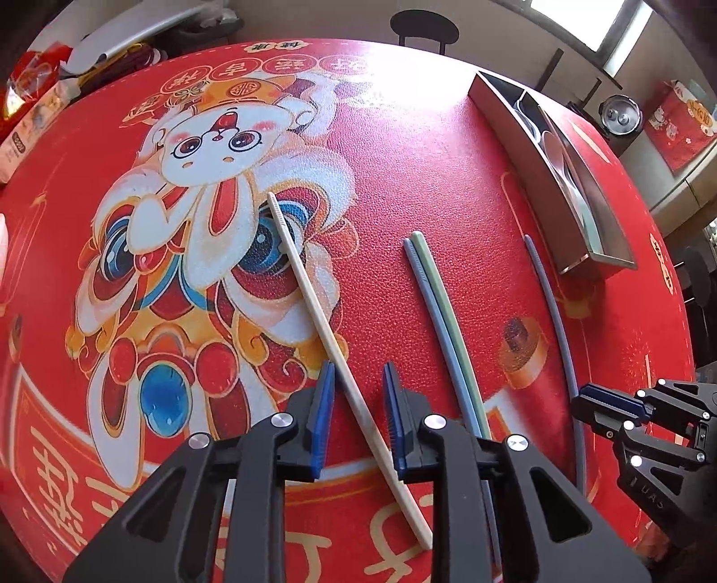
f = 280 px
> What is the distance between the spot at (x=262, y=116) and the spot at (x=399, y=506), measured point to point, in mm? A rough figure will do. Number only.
296
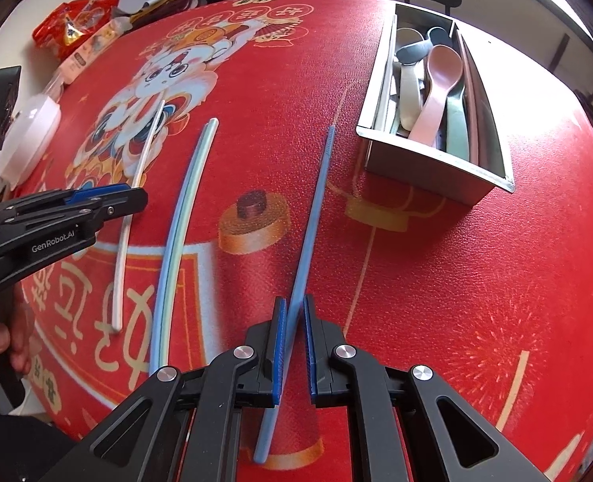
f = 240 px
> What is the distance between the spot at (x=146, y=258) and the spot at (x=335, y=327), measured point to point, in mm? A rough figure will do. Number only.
137
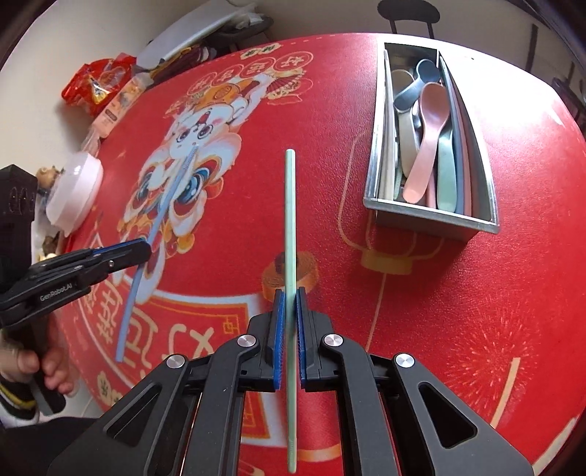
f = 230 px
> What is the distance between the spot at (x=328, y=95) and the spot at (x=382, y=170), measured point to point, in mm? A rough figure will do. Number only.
158
